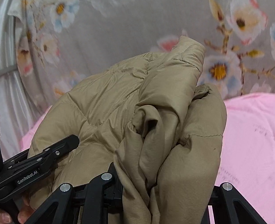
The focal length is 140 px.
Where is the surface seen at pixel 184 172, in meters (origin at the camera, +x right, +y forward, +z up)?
(0.025, 0.065, -0.032)

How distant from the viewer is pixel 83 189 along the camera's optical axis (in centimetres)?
7.3

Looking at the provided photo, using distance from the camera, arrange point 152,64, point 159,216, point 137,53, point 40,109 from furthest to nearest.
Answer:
1. point 40,109
2. point 137,53
3. point 152,64
4. point 159,216

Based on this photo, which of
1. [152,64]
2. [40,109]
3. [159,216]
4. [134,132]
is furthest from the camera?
[40,109]

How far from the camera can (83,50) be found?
0.46 meters

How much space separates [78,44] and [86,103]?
1.311ft

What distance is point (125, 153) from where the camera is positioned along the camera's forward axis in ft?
0.28

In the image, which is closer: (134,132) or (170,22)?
(134,132)

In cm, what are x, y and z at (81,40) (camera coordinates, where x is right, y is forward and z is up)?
(-21.6, 43.9, 27.2)

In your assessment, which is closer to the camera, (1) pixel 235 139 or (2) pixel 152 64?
(2) pixel 152 64

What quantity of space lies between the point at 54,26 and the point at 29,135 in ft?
1.73

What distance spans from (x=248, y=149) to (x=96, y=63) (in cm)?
56.8

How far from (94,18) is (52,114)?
1.261ft

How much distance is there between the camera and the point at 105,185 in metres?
0.07

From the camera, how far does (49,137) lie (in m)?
0.16

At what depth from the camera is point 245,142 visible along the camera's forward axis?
27.7cm

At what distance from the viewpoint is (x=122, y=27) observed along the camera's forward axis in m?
0.38

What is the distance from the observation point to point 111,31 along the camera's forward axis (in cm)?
39.8

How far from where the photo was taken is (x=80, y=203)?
0.06m

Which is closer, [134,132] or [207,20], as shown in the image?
[134,132]

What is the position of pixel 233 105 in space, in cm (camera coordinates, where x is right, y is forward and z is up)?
(34.9, 41.6, 2.9)

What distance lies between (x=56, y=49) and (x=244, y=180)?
77.4cm

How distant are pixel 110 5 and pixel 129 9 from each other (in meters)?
0.07
